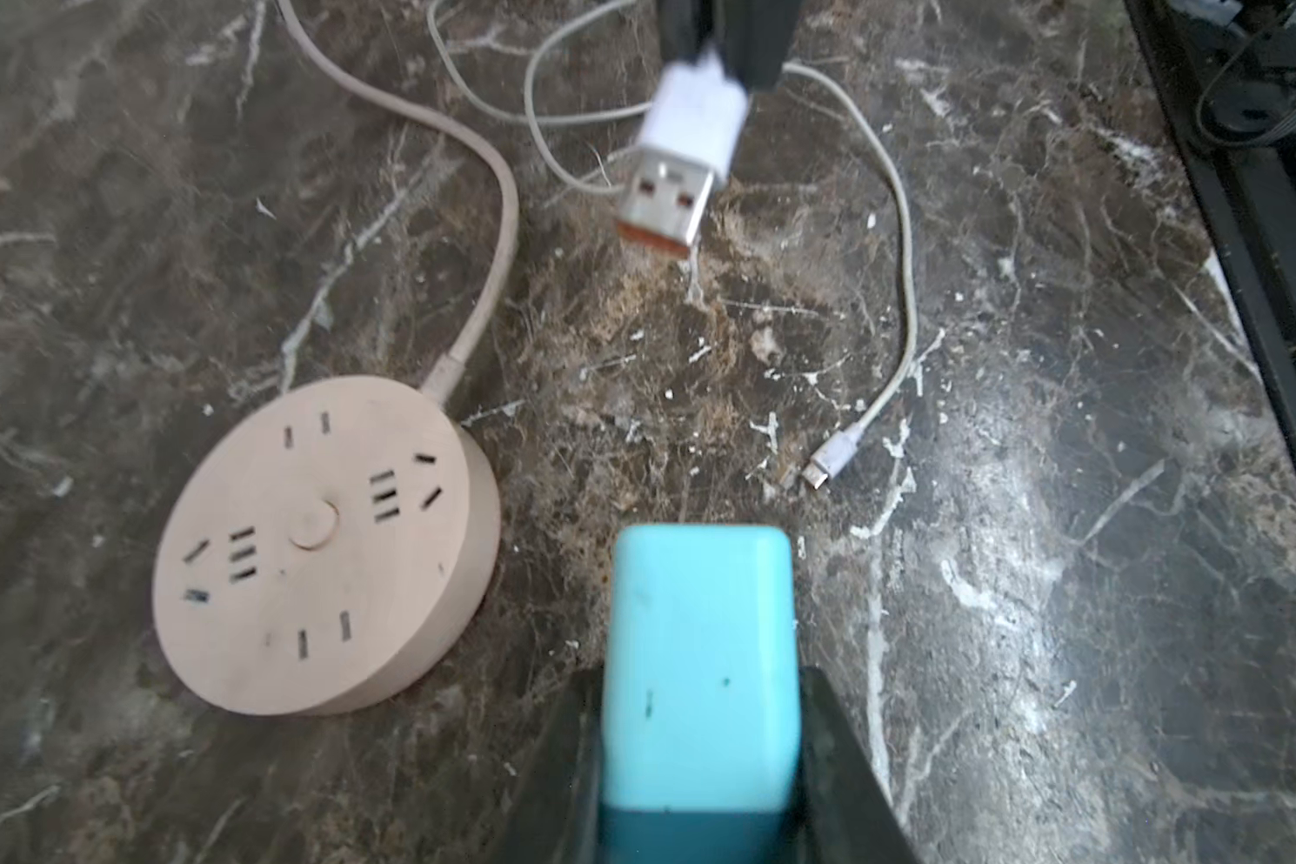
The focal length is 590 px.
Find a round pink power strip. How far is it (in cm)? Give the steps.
Pixel: (327, 552)
Edge pixels: (213, 450), (433, 663)
Size in pixels = √((433 - 213)² + (663 - 450)²) = 306 px
Real size ≈ 10.4 cm
Depth = focal length · real size / size in pixels = 590 · 10.4 / 306 = 20.1 cm
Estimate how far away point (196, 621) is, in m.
0.178
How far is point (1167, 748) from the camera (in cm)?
17.5
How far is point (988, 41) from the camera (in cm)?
31.3
